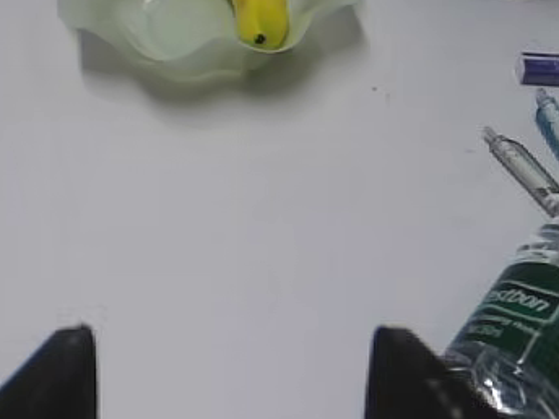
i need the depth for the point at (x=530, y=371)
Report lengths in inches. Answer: That's 13.1 inches.
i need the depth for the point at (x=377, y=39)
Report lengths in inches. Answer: That's 22.0 inches.
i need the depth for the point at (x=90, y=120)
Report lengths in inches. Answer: That's 19.8 inches.
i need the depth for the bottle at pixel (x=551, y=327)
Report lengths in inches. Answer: That's 13.6 inches.
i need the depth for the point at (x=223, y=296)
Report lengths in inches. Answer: That's 16.5 inches.
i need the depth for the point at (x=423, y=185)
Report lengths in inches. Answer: That's 18.6 inches.
